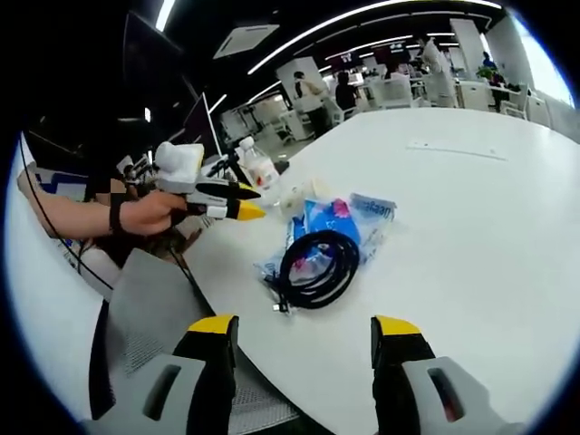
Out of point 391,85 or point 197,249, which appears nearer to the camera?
point 197,249

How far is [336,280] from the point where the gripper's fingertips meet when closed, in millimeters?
85

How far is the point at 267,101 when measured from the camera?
13.278 feet

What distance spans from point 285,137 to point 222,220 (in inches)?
166.00

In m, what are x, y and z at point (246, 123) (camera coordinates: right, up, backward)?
(-1.351, 2.667, -4.263)

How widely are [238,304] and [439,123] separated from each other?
0.821 m

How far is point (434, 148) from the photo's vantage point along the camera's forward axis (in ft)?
1.239

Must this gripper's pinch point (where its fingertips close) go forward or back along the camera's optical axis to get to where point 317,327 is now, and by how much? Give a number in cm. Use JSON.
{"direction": "forward", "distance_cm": 7.2}

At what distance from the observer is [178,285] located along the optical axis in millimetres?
346

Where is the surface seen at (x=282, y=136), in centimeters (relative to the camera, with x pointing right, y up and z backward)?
(-41.6, 219.4, -422.3)

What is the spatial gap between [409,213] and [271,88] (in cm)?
520.9

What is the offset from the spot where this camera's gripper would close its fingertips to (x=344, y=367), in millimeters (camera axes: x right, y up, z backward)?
(34, -85, -23)

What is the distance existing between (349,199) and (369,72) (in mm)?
3662

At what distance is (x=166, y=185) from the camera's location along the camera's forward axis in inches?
8.97

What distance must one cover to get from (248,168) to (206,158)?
349 mm

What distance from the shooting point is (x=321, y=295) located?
20.5 centimetres

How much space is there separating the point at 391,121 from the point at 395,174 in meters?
0.493

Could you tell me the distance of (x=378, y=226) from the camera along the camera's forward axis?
257 millimetres

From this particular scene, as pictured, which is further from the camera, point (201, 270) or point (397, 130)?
point (397, 130)

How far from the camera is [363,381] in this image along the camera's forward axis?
0.131 m

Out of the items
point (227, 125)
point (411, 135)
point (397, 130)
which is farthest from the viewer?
point (227, 125)

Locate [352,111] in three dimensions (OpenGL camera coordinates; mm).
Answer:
(800, 1781, -2456)

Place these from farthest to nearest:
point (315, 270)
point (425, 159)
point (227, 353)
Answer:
point (425, 159), point (315, 270), point (227, 353)

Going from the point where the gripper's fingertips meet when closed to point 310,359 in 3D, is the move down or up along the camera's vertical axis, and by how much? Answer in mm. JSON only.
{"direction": "down", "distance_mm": 87}

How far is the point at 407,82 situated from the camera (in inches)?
62.21

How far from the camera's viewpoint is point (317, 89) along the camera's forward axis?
104.12 inches

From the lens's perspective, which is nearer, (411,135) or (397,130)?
(411,135)
